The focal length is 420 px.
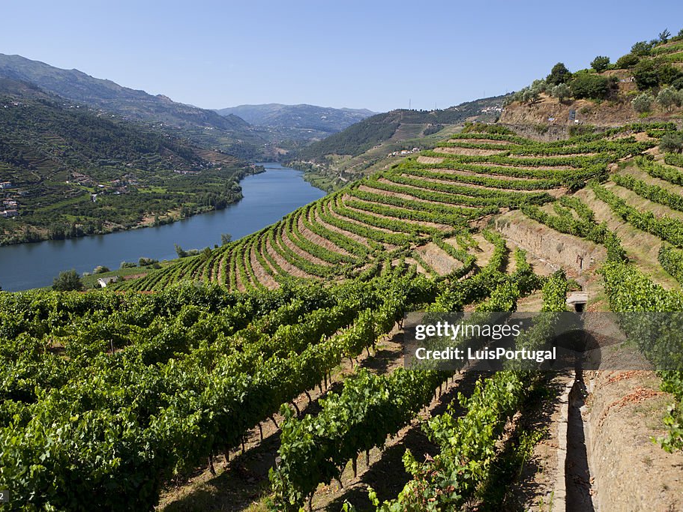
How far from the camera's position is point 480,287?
98.5ft

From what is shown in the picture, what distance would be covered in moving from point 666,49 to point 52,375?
95.9 meters

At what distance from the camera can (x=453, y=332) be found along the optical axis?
850 inches

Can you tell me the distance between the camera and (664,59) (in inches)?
2576

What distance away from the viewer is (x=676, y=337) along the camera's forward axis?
13723mm

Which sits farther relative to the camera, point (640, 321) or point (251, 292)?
point (251, 292)

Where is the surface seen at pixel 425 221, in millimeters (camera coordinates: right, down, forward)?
(10756, -4428, 53882)

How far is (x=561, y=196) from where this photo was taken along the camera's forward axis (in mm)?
46883

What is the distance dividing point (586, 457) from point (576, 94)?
66790mm

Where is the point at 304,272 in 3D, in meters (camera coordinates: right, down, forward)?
(-4.93, 2.16, 54.31)

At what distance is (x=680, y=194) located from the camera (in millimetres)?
31827

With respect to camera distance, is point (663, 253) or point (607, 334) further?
point (663, 253)

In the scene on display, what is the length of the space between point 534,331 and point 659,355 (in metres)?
5.12

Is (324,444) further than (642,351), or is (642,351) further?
(642,351)

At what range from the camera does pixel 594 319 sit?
2039cm

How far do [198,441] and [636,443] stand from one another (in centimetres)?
1235

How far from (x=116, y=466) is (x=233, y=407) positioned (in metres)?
4.40

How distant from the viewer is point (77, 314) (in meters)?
32.6

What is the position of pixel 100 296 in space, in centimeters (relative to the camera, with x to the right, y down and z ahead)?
(-2090, 351, 3541)

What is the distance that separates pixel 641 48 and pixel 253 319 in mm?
86817

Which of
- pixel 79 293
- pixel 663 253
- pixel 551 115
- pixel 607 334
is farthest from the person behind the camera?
pixel 551 115

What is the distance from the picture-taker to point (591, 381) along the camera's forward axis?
662 inches

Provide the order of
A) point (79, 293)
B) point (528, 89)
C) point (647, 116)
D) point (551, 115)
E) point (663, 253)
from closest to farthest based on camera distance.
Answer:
point (663, 253) → point (79, 293) → point (647, 116) → point (551, 115) → point (528, 89)
